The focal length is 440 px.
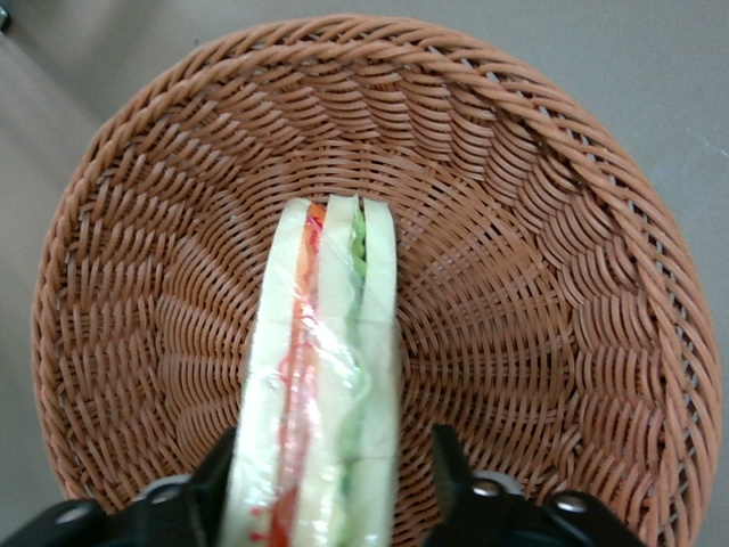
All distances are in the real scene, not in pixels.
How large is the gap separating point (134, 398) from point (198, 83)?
0.538ft

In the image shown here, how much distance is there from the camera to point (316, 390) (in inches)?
5.38

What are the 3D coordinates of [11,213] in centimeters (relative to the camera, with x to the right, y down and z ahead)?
(-22.7, -4.2, 28.0)

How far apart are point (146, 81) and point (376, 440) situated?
233 mm

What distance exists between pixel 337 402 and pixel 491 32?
0.579ft

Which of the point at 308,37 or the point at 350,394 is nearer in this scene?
the point at 350,394

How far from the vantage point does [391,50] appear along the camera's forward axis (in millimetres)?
158

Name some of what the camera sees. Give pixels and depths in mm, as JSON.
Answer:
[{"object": "round reddish-brown wicker basket", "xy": [547, 286], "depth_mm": 187}, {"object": "sandwich", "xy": [325, 377], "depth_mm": 138}]

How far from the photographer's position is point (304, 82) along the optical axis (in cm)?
17.9

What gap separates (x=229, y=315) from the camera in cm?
23.3

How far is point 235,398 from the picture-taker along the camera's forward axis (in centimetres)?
23.2

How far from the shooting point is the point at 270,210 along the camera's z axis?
0.219 m

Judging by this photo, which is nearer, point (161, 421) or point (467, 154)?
point (467, 154)

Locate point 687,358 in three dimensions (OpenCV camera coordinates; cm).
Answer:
(10.7, 2.6, 14.6)

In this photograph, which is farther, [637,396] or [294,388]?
[637,396]

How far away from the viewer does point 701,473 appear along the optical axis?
5.76 inches

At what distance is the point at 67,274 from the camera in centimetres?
20.9

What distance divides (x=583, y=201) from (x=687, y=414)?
8.0cm
